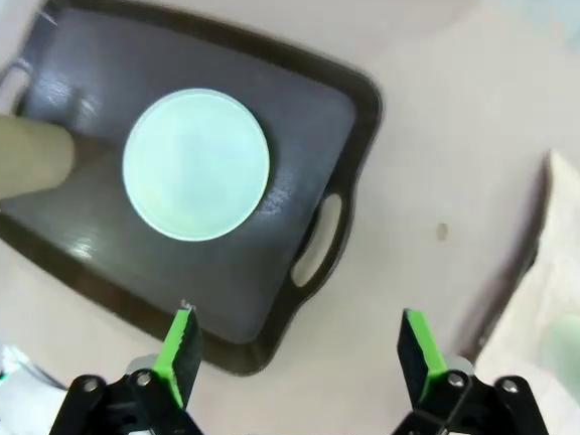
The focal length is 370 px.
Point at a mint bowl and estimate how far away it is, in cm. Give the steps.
Location: (195, 163)
Opposite edges: (195, 89), (195, 241)
Size in pixels = 241 - 89 = 152 px
True size ≈ 11.4 cm
Depth = focal length * true size / size in pixels = 370 * 11.4 / 152 = 27.8 cm
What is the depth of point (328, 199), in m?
0.31
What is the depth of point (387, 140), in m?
0.31
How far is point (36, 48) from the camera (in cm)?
30.8
